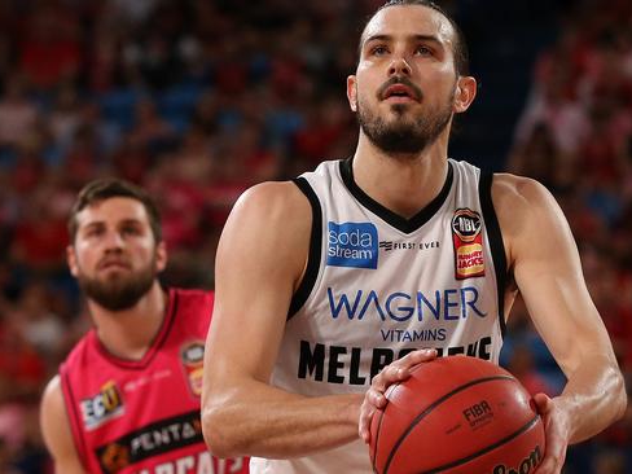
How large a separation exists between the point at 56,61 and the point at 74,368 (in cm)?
1670

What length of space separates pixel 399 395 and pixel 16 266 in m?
16.3

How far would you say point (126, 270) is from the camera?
962 centimetres

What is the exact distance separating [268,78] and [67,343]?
21.0ft

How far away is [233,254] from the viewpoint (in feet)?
21.8

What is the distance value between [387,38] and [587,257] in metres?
12.1

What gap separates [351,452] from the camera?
6976 millimetres

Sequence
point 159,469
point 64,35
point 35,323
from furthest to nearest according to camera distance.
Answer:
point 64,35, point 35,323, point 159,469

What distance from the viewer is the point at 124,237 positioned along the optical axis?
977 centimetres

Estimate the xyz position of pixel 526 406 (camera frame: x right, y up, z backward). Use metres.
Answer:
(0.49, -0.39, -5.57)

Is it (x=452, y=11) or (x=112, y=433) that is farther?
(x=452, y=11)

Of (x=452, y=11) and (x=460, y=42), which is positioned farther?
(x=452, y=11)

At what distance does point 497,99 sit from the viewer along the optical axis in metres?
26.0

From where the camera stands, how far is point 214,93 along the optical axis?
24692 millimetres

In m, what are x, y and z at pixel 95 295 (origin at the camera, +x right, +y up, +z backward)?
(-0.89, -0.24, -9.68)

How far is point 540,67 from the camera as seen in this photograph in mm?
23826

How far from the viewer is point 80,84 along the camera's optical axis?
2603 centimetres

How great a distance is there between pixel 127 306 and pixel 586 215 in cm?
1044

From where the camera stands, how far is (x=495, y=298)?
7035 mm

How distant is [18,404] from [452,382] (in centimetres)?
1314

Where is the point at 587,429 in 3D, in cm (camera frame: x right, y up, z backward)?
(69, -49, -612)

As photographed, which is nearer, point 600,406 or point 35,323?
point 600,406

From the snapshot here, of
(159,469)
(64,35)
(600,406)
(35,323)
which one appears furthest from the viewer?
(64,35)
